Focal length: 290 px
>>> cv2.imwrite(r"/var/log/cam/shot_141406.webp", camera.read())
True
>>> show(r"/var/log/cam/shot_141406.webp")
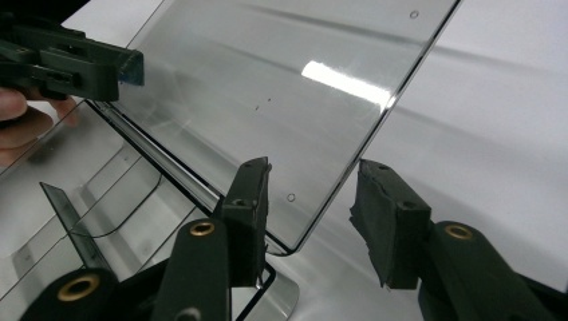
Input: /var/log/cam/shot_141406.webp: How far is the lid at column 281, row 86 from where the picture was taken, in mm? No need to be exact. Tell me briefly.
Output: Depth: 206 millimetres.
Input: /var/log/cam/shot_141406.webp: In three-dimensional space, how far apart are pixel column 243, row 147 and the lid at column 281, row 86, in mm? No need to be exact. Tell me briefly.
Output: It's about 54 millimetres.
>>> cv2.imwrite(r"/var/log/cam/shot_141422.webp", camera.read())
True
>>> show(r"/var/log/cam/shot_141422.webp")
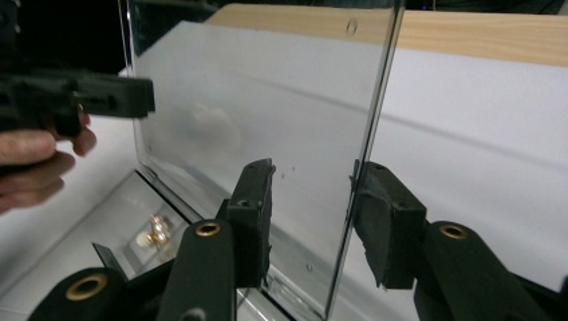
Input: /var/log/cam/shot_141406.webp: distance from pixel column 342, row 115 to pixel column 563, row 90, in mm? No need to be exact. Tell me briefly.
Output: That's roughly 108 millimetres.
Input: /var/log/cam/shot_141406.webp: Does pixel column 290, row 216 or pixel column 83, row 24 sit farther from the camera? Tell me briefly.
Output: My answer is pixel column 83, row 24.
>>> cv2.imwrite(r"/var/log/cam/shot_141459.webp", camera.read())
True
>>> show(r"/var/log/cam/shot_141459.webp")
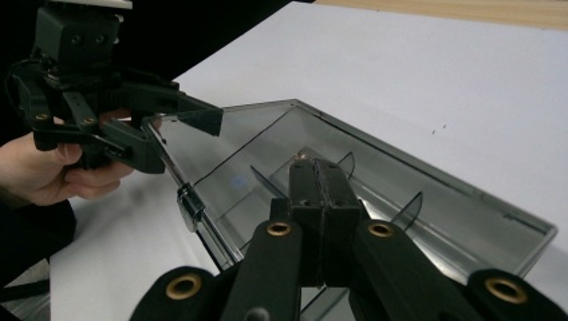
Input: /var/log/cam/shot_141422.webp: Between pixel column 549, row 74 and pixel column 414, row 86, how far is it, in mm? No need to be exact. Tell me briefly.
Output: Just about 87 millimetres.
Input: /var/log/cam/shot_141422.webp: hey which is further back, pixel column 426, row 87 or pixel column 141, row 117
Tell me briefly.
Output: The more distant is pixel column 426, row 87.
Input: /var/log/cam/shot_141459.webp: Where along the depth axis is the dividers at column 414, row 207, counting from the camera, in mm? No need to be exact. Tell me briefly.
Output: Roughly 181 millimetres.
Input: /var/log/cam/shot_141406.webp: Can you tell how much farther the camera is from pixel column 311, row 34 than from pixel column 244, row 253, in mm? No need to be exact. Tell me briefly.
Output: Something like 152 millimetres.
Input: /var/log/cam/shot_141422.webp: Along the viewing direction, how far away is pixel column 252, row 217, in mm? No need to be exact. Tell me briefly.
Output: Looks like 66 millimetres.
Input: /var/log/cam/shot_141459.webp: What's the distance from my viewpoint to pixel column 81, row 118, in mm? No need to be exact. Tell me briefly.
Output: I'd say 176 millimetres.
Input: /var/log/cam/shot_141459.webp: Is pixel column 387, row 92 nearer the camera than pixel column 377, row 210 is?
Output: no
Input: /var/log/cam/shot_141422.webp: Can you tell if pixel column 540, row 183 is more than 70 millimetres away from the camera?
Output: yes
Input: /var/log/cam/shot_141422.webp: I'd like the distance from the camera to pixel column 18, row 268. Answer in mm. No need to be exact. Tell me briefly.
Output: 272 millimetres.
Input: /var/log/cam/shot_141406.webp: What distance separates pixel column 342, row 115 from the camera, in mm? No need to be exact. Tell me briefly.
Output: Roughly 176 millimetres from the viewpoint.
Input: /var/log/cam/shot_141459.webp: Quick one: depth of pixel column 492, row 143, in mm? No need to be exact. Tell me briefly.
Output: I'd say 215 millimetres.
